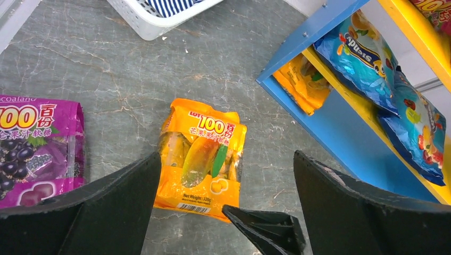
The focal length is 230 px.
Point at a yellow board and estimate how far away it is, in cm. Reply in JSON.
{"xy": [365, 109], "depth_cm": 43.8}
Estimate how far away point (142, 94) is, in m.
0.39
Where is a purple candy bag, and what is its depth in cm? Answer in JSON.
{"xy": [41, 122], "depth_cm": 26.5}
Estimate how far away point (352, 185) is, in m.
0.09
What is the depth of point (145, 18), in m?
0.31
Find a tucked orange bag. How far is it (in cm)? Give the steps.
Position in the image: (201, 143)
Edge pixels: (194, 212), (206, 104)
Apparent size = √((206 − 194)² + (212 − 104)²) = 109 px
Actual size ≈ 16.4 cm
Distance = focal length × actual size ÷ apparent size = 230 × 16.4 ÷ 109 = 34.6 cm
